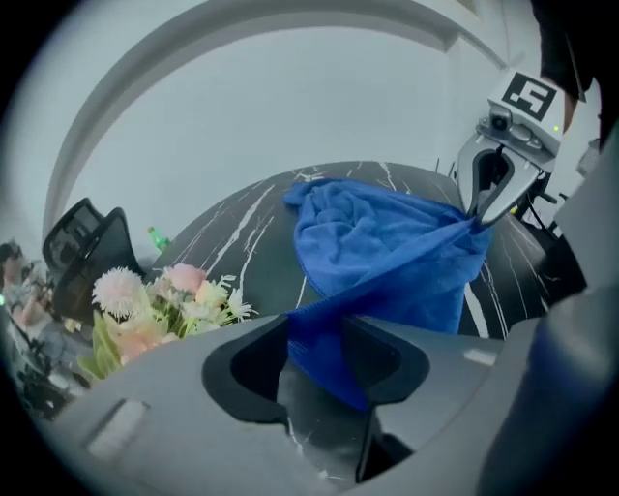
The z-distance from the camera to the point at x=419, y=205 is 19.5 cm.
Looking through the camera, the point at x=243, y=131 is about 51.6 cm away.
Going straight from the point at x=382, y=248 to the point at x=240, y=250 covers 19.8 cm.
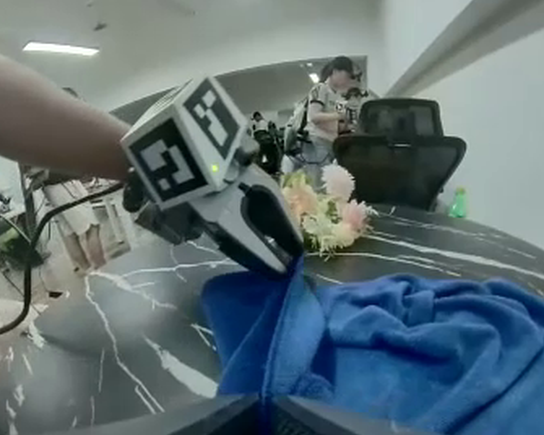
The z-distance from the camera to the point at x=338, y=158 is 101.6 cm.
Looking through the camera, the towel @ x=460, y=346 is about 12.9 cm away.
Going straight from the black chair @ x=405, y=129 to the towel @ x=460, y=346 covers 89.1 cm.
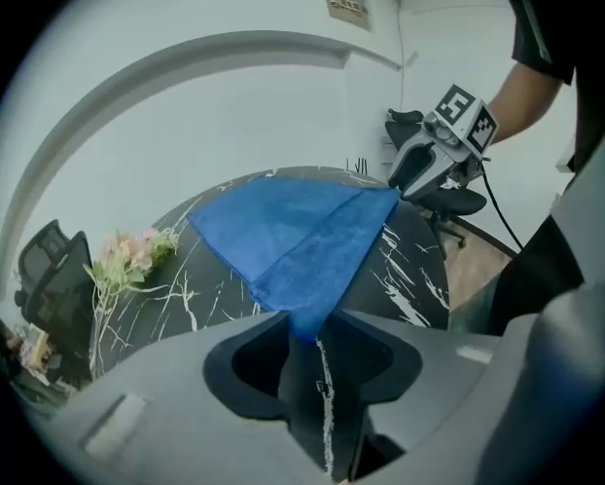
The z-distance from the camera to the point at x=322, y=351 is 10.2 cm.
Looking through the camera, the towel @ x=297, y=237 is about 17.9 cm away.
Going straight from the towel @ x=297, y=237 to the point at x=406, y=276 covers 13.2 cm.
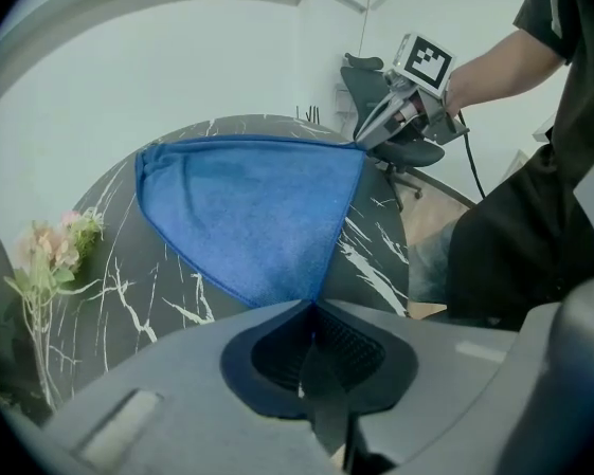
The z-distance from the camera to the towel @ x=253, y=209 is 17.3 cm.
Looking through the camera, the point at x=249, y=158 is about 23.9 cm away.
Going straight from the point at x=395, y=249 to the towel @ x=253, y=209 covers 15.4 cm.
